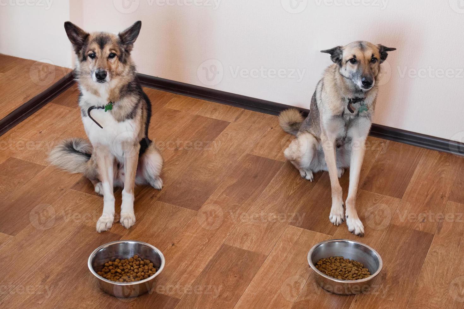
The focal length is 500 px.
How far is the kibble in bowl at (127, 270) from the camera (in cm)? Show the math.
Endpoints: (98, 274), (153, 263)
True span: about 27.7 cm
Apparent span = sqrt((153 - 98)^2 + (274 - 263)^2) = 56 px
Depth = focal length * true span / apparent span = 500 * 27.7 / 56 = 247.3 cm
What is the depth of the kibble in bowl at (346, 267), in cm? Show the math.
Endpoints: (315, 262), (370, 275)
True span: about 28.3 cm
Apparent span = sqrt((370 - 315)^2 + (275 - 262)^2) = 57 px
Depth = focal length * true span / apparent span = 500 * 28.3 / 57 = 248.2 cm
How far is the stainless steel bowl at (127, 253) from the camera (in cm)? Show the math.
Endpoints: (87, 265), (164, 265)
True span: about 38.0 cm
Apparent span = 164 - 87 = 77 px
Depth = focal length * true span / apparent span = 500 * 38.0 / 77 = 246.8 cm
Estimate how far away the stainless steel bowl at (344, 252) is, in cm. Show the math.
Endpoints: (308, 263), (382, 263)
True span: about 37.9 cm
Apparent span = 382 - 308 = 74 px
Depth = focal length * true span / apparent span = 500 * 37.9 / 74 = 256.1 cm
